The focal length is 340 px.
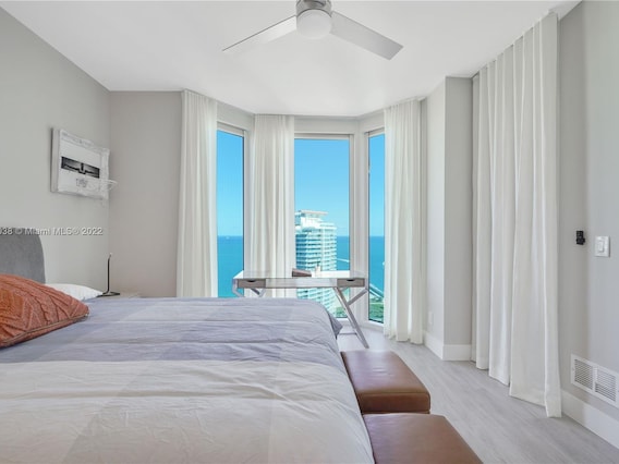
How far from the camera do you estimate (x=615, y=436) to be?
1.77m

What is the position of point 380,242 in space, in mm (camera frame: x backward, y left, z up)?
(-4173, -891, -128)

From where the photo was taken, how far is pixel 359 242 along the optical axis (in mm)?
4183

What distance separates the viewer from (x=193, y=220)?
336cm

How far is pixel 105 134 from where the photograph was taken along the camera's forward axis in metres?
3.26

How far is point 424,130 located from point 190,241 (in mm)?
2689

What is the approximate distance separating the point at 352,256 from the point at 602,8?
9.90 ft

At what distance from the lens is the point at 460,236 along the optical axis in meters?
3.10

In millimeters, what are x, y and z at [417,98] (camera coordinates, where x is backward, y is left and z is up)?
(-3519, -1141, 1403)

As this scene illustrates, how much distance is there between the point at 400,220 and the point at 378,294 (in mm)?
1047

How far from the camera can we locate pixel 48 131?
2492 millimetres

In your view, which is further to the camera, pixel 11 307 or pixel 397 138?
pixel 397 138

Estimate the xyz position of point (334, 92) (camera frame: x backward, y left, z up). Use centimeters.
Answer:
(-329, -24, 137)

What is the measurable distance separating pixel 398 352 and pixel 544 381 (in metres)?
1.30

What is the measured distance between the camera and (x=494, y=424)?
78.8 inches

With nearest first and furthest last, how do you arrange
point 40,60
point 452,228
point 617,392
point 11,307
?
point 11,307 < point 617,392 < point 40,60 < point 452,228

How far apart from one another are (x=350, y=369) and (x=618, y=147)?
1.84 meters

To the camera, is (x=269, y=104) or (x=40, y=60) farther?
(x=269, y=104)

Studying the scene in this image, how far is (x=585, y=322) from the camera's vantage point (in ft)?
6.47

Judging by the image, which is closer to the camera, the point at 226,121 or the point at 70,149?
the point at 70,149

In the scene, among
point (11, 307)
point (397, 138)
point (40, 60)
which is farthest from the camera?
point (397, 138)

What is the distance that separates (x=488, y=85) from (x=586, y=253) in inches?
61.1

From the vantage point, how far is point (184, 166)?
3.34m
